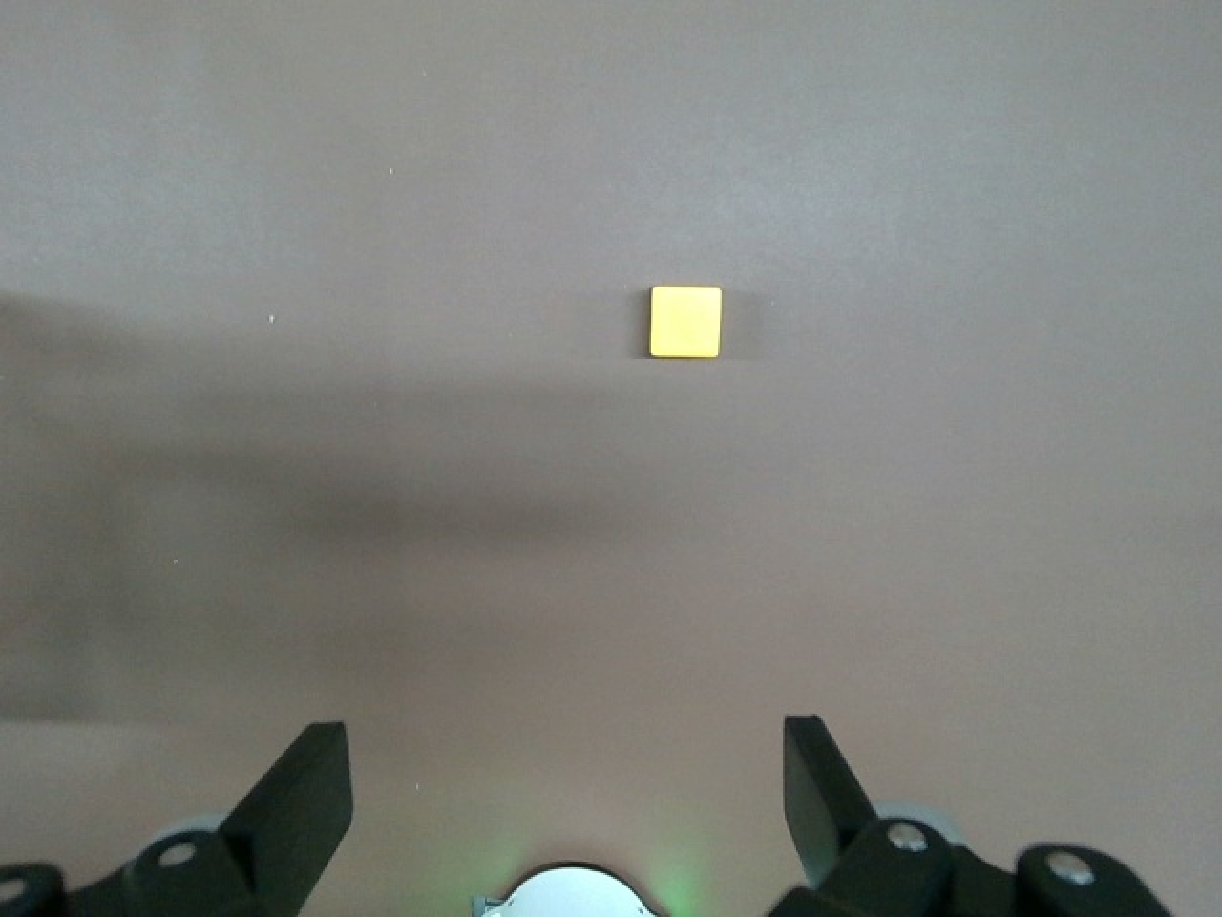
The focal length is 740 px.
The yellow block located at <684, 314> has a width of 5.0 centimeters.
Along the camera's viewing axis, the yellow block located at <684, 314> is 54.1 centimeters out.
